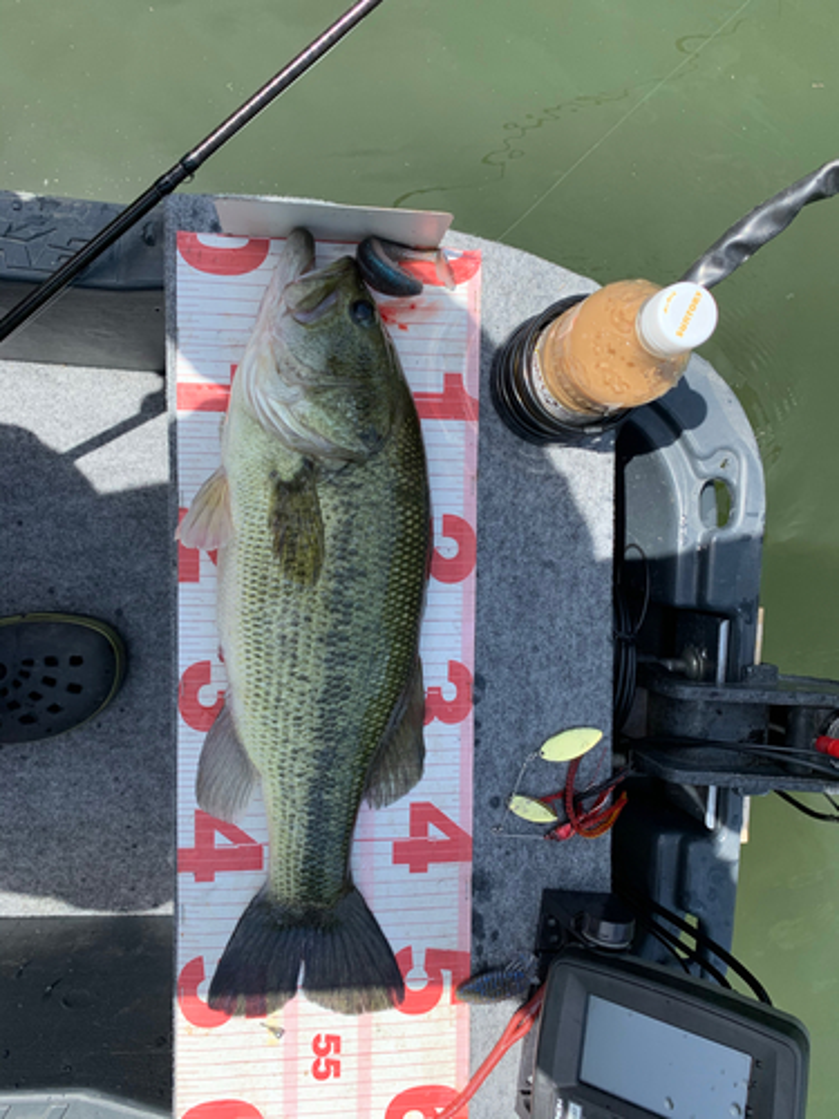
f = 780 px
Not the length, the width: how wide is the largemouth bass? Use cm. Leave out the unit.
13.1
How long is the largemouth bass, measured along its longest visible side? Use cm. Leave out the unit.
51.0
